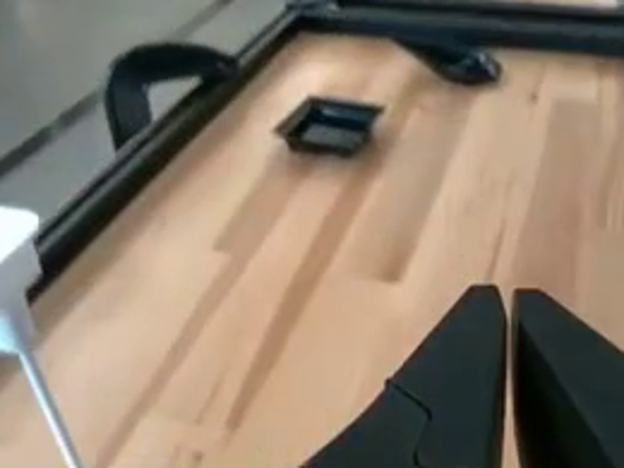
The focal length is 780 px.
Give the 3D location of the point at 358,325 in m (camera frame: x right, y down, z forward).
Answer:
(0.025, 0.046, 0.398)

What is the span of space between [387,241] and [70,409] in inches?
7.29

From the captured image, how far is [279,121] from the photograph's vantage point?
0.56 meters

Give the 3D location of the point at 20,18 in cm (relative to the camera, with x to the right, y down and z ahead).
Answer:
(-121.3, -92.1, 349.0)

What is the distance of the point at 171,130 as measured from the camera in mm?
564

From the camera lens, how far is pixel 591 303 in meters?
0.39

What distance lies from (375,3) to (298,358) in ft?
1.53

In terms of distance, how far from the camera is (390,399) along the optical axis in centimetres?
7.2

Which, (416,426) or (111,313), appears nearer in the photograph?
(416,426)

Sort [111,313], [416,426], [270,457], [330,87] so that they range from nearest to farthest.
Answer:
1. [416,426]
2. [270,457]
3. [111,313]
4. [330,87]

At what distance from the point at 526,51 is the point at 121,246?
38.9 cm

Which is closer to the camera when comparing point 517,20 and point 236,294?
point 236,294

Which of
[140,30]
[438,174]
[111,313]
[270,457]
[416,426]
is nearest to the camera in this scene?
[416,426]

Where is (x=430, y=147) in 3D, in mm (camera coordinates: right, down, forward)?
(84, -61, 540)

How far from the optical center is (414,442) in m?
0.06

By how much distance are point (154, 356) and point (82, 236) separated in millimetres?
113

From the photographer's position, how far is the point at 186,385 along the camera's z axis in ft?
1.24

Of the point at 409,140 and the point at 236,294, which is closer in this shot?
the point at 236,294

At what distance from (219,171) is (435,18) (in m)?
0.28

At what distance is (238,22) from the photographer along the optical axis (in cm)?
327.1

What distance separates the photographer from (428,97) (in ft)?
1.99

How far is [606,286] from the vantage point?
1.312ft

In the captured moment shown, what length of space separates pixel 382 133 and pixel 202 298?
0.663ft
